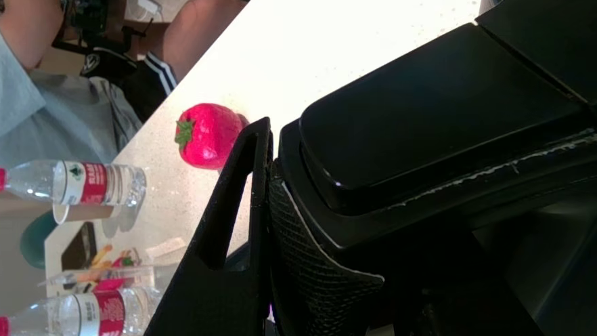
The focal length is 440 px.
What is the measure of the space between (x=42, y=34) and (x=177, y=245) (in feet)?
1.74

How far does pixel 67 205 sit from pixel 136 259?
0.14m

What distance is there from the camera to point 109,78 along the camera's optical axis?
3.969 feet

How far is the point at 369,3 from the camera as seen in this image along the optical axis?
1.258 feet

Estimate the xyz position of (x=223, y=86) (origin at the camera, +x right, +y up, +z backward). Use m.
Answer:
(-0.093, 0.101, -0.540)

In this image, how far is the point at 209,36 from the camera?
1.03 m

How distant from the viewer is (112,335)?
1.869 ft

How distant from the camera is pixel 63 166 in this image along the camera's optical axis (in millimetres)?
614

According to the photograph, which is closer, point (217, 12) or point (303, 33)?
point (303, 33)

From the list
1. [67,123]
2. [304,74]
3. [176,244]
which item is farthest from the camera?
[67,123]

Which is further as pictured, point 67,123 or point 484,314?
point 67,123

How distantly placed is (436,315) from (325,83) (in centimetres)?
35.4

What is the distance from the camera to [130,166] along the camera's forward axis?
26.89 inches

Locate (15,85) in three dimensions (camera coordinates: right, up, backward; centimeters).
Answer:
(-55.8, 16.4, -83.7)

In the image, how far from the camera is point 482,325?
0.272ft

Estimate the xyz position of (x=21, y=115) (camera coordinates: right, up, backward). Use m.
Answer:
(-0.572, 0.108, -0.880)

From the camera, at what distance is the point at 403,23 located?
35.7cm

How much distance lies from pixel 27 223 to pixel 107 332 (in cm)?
183.8

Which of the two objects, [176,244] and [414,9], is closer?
[414,9]

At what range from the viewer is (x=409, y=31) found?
353mm

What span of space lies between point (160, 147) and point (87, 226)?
325 millimetres

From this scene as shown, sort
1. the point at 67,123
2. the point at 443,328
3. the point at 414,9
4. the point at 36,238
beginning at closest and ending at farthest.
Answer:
the point at 443,328
the point at 414,9
the point at 67,123
the point at 36,238

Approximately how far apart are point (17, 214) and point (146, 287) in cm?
185.1
